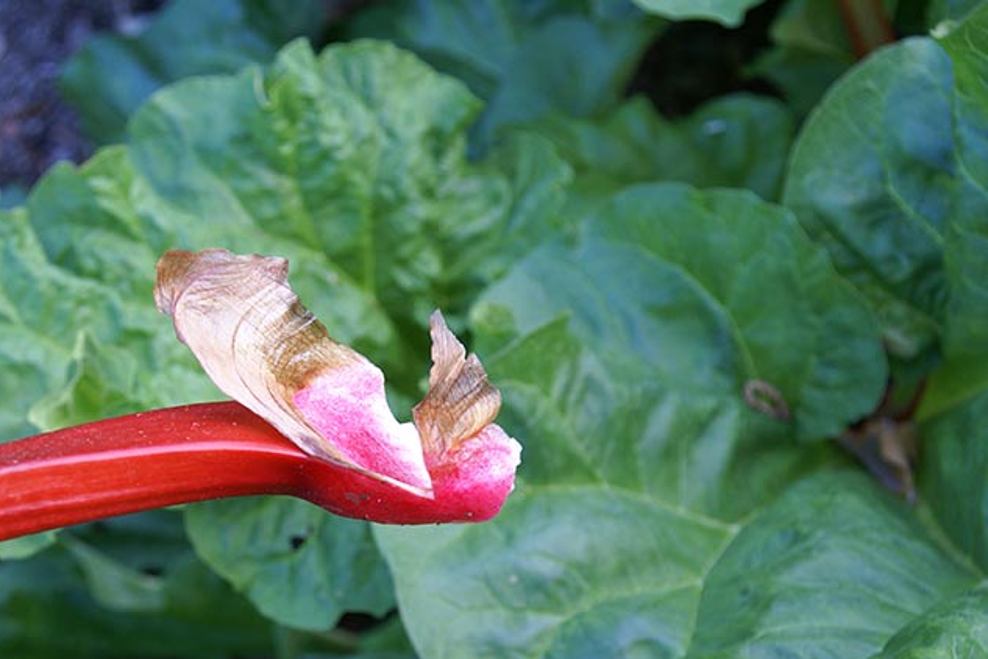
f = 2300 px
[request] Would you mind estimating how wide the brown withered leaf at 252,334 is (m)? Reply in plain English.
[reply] Best guess: 0.027 metres.
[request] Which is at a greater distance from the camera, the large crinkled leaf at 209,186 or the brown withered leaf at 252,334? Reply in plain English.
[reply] The large crinkled leaf, I'd say.
